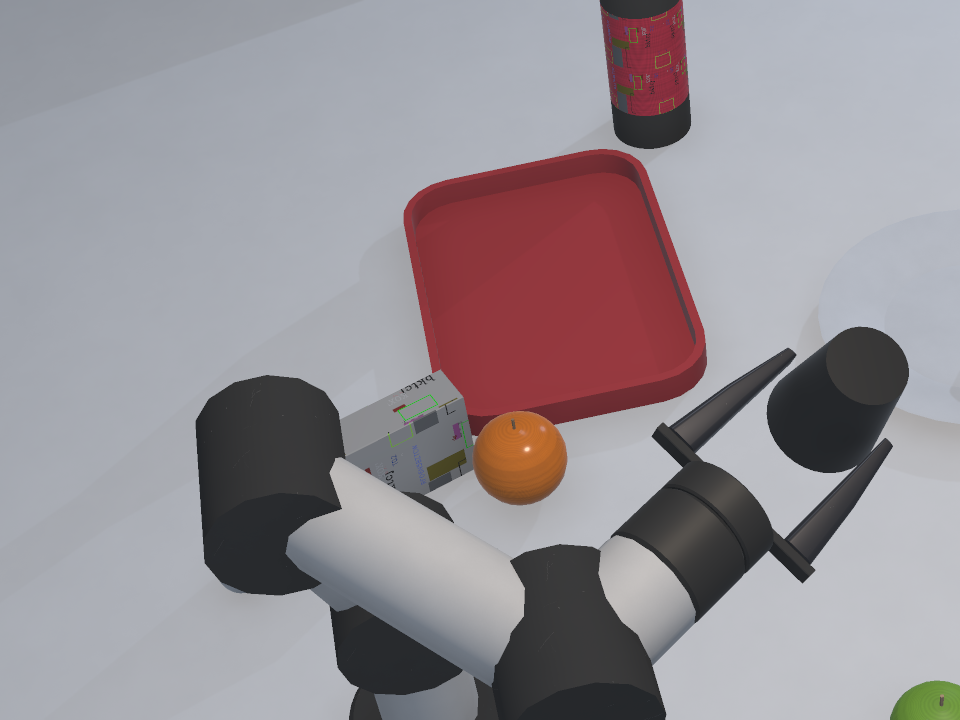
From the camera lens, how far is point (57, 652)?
1366 millimetres

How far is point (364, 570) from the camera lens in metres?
1.00

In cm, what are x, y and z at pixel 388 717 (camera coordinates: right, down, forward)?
(-6.3, 24.5, 120.4)

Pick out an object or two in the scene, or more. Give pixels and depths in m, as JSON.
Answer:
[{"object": "cup", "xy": [838, 400], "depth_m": 1.049}]

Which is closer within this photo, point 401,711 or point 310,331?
point 401,711

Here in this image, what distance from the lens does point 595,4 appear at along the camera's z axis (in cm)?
189.0

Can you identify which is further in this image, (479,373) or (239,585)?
(479,373)

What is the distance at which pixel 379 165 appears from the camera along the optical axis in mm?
1745

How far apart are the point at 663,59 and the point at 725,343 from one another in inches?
11.75

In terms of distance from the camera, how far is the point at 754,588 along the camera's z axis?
1315 mm

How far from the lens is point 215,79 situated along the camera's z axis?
1892mm

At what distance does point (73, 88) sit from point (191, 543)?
2.284 feet

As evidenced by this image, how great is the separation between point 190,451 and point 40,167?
1.557ft

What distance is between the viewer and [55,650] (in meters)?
1.37

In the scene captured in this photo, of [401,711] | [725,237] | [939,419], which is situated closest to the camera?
[401,711]

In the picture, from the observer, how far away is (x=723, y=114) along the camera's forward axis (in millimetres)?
1724

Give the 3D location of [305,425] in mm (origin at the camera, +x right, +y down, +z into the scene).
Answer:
(-103, 39, 1039)

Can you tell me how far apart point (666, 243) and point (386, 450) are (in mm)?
352
